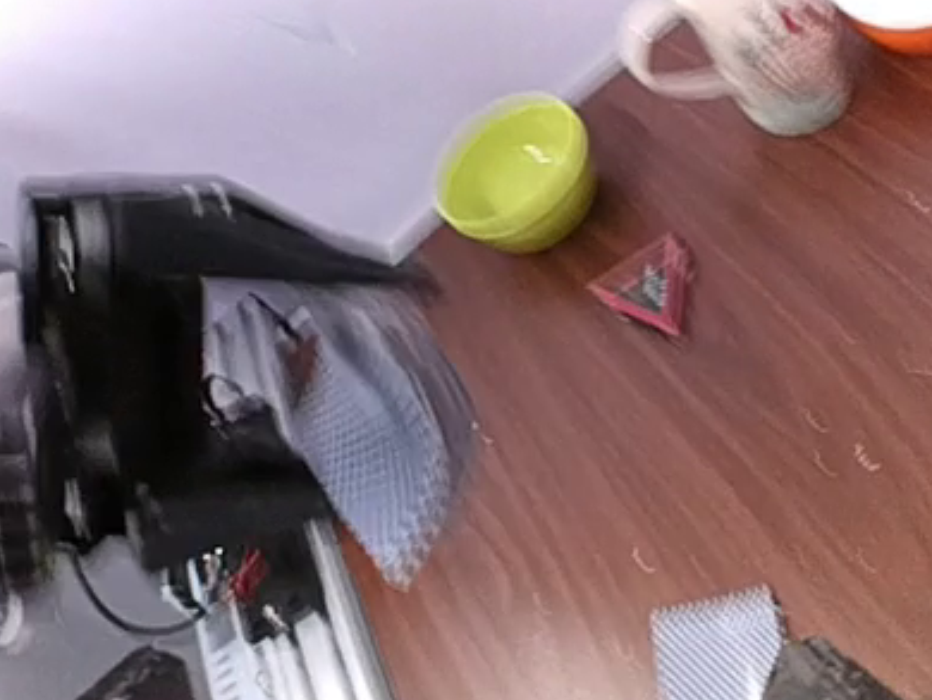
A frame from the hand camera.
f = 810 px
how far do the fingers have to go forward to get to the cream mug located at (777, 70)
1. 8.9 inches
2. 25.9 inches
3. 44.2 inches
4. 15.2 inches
4. 15.2 inches
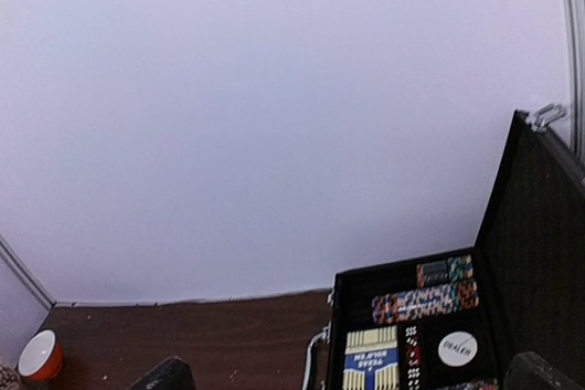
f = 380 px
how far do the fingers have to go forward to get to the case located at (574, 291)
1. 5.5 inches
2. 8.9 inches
1. 5.5 inches
